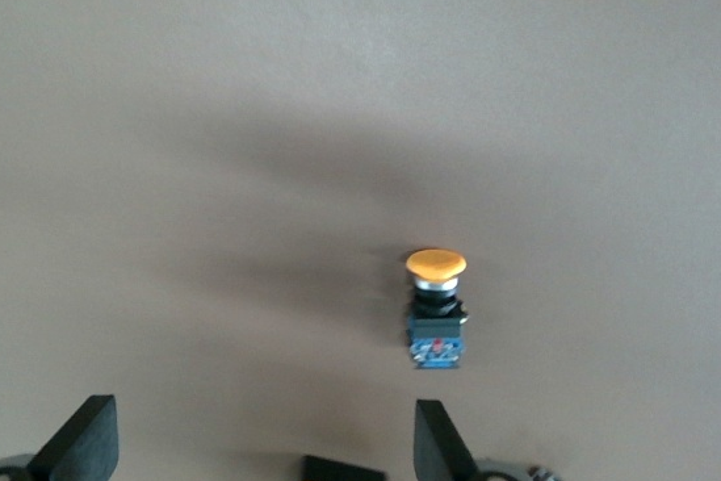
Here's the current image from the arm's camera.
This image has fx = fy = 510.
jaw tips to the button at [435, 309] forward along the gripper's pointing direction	7.4 inches
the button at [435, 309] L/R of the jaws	Right
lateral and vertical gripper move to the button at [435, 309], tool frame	4.1 inches right; 0.8 inches down
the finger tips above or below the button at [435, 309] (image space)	Below
